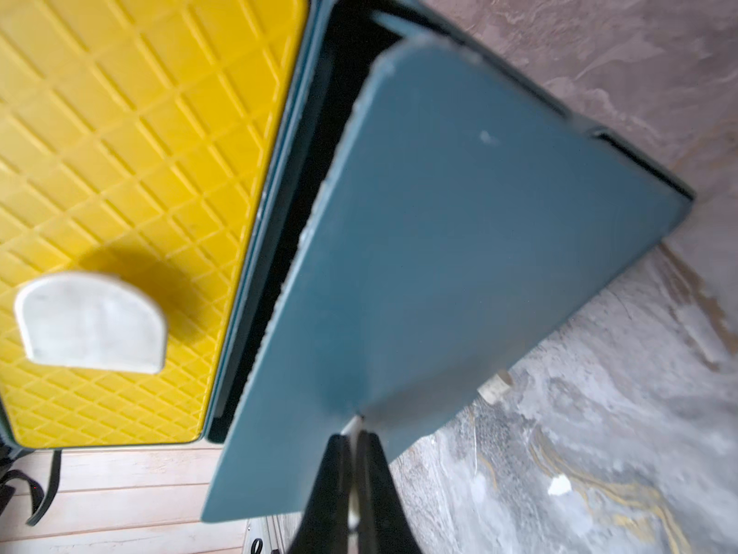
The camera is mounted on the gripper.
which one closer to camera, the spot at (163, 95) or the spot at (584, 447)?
the spot at (163, 95)
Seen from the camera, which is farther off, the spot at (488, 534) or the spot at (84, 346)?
the spot at (488, 534)
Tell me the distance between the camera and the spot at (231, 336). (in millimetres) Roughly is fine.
~106 mm
